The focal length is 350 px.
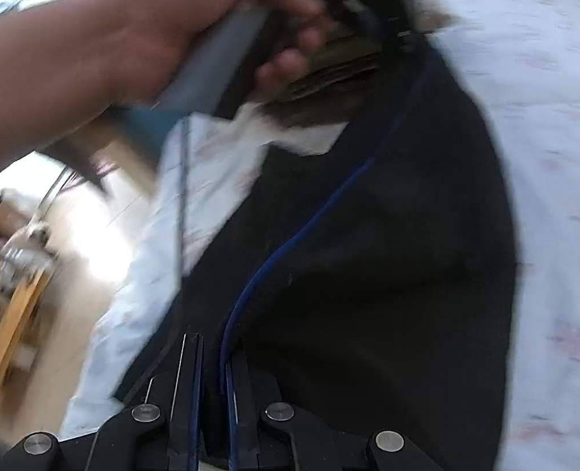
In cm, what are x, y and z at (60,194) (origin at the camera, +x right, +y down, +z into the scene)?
(-163.0, -32.4, 214.9)

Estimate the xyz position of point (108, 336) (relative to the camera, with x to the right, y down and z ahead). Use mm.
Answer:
(-207, 118, 361)

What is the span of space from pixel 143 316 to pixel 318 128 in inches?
13.17

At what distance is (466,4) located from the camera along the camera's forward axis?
516 mm

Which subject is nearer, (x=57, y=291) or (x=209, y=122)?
(x=209, y=122)

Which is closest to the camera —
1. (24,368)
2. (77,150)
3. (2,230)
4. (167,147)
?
(167,147)

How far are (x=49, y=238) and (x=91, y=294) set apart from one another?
0.848 m

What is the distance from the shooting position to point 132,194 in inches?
62.69

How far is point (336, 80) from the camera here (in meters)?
0.443

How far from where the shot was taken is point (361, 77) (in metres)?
0.434

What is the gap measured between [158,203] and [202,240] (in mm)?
138

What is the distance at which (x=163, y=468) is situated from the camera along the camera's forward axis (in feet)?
0.193

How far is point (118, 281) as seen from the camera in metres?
1.266

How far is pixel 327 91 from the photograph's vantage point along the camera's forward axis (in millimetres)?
462

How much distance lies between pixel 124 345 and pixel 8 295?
1.493m

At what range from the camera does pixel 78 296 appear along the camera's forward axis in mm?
1333

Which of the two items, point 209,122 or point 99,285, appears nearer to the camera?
point 209,122
